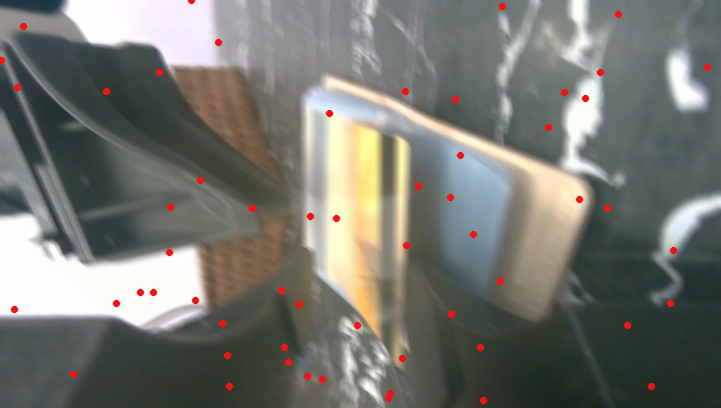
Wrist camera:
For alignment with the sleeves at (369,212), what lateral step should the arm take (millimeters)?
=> 11 millimeters right
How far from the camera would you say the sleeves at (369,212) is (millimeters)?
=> 143 millimeters
